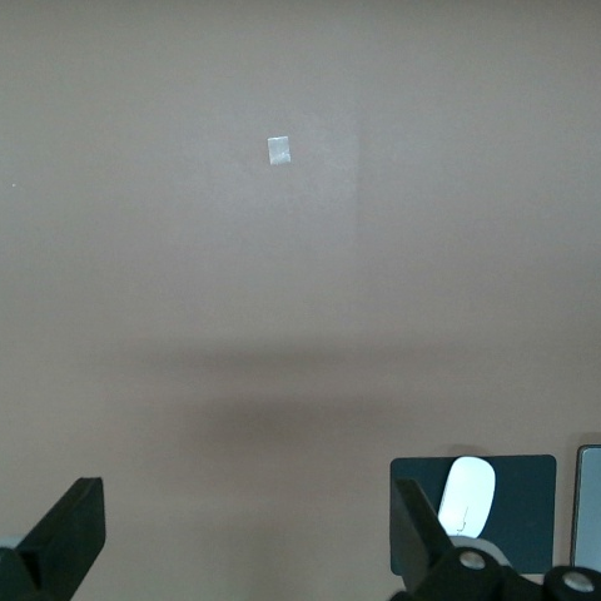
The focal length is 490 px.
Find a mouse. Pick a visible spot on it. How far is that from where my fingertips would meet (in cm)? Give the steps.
Where the fingertips would meet: pixel (247, 489), depth: about 16.4 cm
Mouse: pixel (467, 497), depth: about 59.6 cm
Ahead = object depth - fingertip depth = 59.6 - 16.4 = 43.2 cm
Right of the fingertips: about 24.4 cm
Down from the fingertips: about 17.5 cm
Straight-line distance = sqrt(ahead^2 + right^2 + down^2) = sqrt(43.2^2 + 24.4^2 + 17.5^2) = 52.6 cm
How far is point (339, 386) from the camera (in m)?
0.602
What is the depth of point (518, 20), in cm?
53.4
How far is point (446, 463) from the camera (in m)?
0.610
